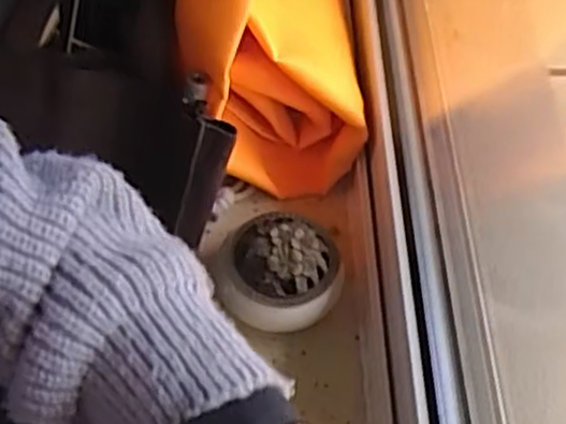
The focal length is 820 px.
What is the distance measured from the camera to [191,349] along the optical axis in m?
0.348

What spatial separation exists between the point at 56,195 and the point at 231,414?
0.388 ft

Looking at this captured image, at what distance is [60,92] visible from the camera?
561 mm

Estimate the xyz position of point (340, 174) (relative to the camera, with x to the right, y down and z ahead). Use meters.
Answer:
(0.047, -0.031, 0.665)

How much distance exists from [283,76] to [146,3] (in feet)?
0.386

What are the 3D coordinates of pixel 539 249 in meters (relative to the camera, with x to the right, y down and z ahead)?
(0.197, 0.029, 0.629)

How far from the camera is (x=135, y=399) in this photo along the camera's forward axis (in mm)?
341

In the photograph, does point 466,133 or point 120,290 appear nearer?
point 120,290

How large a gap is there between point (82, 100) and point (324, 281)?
0.210 m

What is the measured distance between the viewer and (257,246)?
1.868 ft

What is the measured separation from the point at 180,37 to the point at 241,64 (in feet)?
0.248

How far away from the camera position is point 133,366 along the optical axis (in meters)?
0.343

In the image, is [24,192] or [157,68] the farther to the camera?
[157,68]

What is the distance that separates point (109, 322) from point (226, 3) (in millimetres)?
239

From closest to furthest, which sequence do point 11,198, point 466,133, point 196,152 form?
point 11,198, point 196,152, point 466,133

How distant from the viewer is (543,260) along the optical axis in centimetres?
62.0

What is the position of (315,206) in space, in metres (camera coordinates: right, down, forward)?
(0.026, -0.004, 0.666)

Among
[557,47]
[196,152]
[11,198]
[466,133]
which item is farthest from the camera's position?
[557,47]

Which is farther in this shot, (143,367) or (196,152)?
(196,152)

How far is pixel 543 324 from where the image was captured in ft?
1.878

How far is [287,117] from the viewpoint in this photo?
2.176 feet

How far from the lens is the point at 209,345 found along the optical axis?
13.86 inches

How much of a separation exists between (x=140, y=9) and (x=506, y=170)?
32.4 centimetres
